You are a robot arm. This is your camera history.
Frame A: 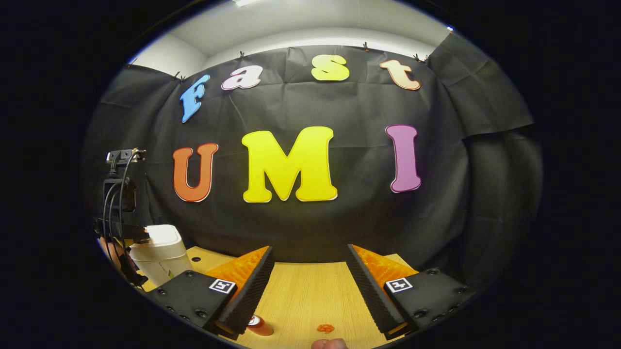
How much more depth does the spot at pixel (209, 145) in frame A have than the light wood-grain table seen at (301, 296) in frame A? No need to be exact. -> 182 mm
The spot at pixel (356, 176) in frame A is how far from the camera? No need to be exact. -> 560 mm
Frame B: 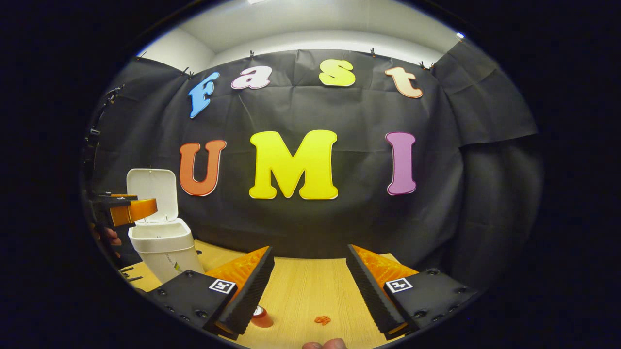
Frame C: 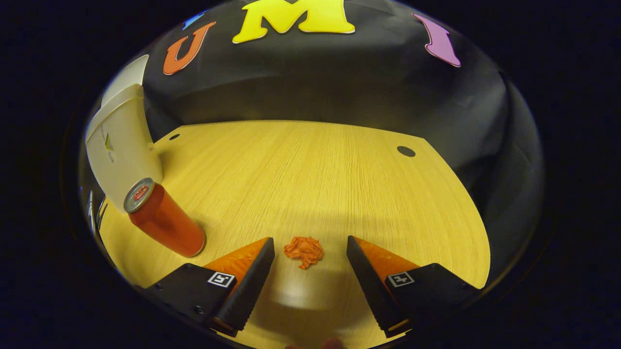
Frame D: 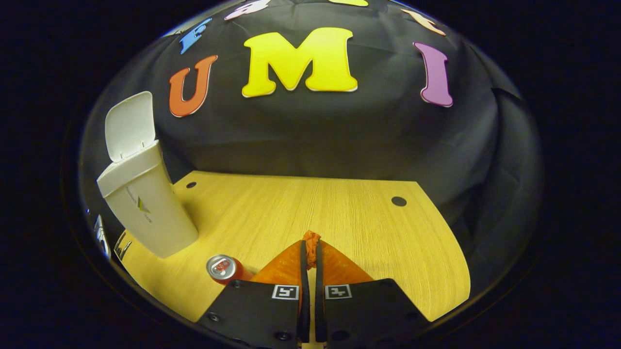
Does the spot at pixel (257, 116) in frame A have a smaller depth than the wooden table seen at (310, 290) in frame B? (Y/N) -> N
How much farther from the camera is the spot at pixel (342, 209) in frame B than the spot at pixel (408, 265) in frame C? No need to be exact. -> 525 mm
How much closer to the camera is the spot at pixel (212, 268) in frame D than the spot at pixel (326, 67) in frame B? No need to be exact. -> 485 mm
